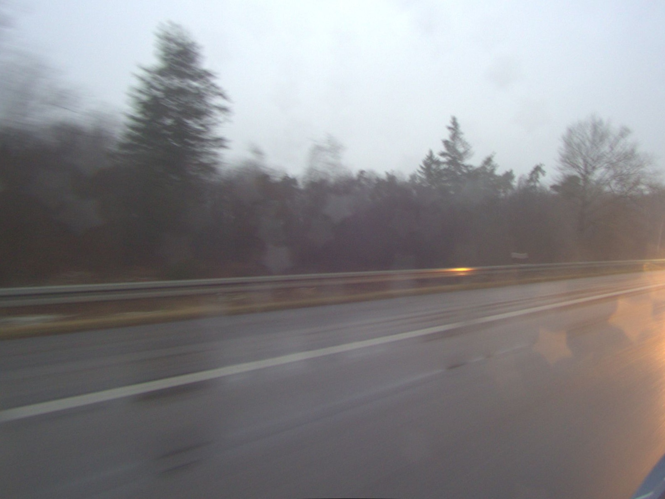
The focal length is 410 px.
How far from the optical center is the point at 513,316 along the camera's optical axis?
8764 millimetres

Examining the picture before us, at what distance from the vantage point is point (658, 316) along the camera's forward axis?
8645 millimetres

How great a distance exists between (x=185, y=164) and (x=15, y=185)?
92.3 ft

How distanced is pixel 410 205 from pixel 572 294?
18216mm

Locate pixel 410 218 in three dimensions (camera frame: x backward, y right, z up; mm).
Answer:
(-30237, 5777, 2217)

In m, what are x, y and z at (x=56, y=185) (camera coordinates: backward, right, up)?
(-25.89, -16.82, 3.74)

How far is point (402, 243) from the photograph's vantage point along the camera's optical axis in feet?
97.0

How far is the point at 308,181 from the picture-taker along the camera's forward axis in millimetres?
50619

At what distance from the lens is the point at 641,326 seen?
7.66 m

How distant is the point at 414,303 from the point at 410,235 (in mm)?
20204

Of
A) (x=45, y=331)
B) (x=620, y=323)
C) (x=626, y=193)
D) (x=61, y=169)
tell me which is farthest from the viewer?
(x=626, y=193)

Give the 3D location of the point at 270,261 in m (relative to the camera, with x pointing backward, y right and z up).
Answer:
(-27.91, -4.12, -0.78)

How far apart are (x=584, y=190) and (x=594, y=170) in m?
2.37

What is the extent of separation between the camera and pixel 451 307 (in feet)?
33.3

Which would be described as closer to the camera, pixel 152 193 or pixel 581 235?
pixel 581 235

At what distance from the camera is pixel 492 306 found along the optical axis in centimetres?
1024

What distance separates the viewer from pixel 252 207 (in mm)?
45168

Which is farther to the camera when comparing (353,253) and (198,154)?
(198,154)

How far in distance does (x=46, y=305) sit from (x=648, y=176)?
51149mm

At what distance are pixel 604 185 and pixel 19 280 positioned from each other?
2101 inches

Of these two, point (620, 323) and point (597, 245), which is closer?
point (620, 323)

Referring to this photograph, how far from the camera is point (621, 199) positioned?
4753 centimetres

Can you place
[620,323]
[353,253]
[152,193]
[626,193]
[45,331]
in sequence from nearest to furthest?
[45,331] < [620,323] < [353,253] < [626,193] < [152,193]
